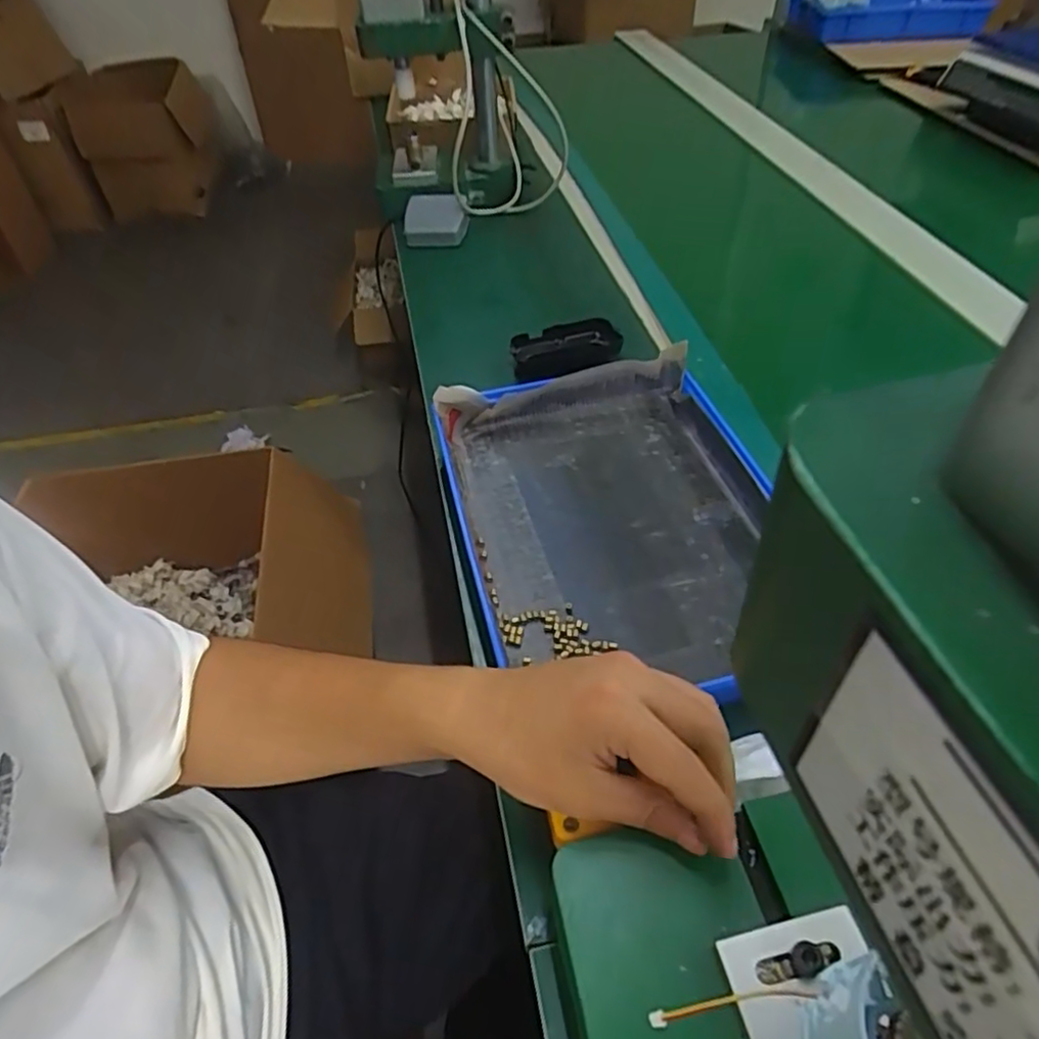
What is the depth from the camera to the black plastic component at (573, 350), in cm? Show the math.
Opposite edges: (512, 363), (622, 337)
Real size across the view ~ 11.5 cm
Size in pixels = sqrt((622 - 512)**2 + (363 - 337)**2) = 113 px
Focal length ~ 670 px
Depth = focal length * real size / size in pixels = 670 * 11.5 / 113 = 68.2 cm
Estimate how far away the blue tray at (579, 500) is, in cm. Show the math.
Opposite edges: (683, 342), (683, 679)
Real size across the view ~ 25.7 cm
Size in pixels = 679 - 342 = 337 px
Depth = focal length * real size / size in pixels = 670 * 25.7 / 337 = 51.1 cm
